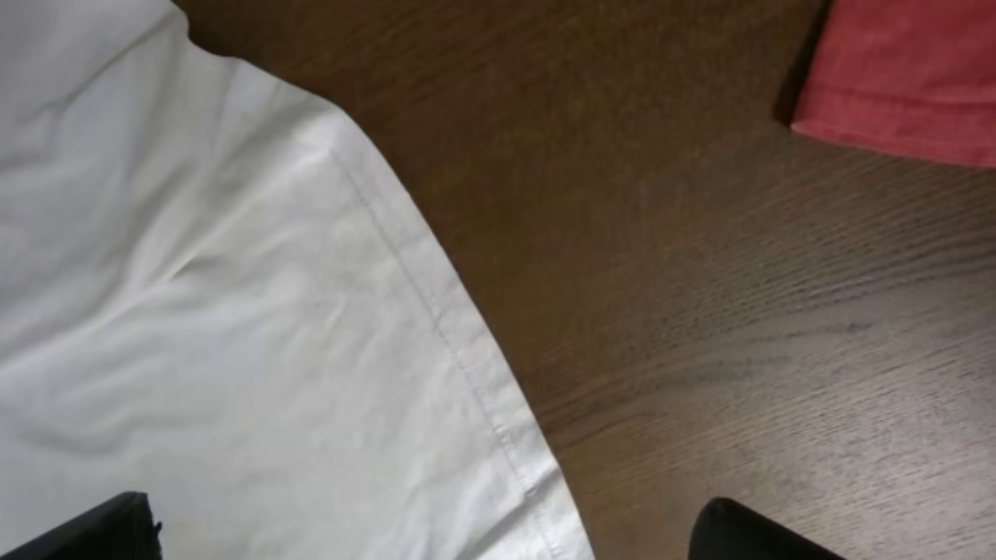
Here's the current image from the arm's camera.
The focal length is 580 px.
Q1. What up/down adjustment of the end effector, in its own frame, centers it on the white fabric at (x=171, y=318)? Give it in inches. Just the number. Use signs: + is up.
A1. -2

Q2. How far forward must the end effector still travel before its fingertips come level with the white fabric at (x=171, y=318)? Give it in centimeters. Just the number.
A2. 19

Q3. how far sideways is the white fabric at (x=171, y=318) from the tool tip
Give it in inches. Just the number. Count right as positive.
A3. -5

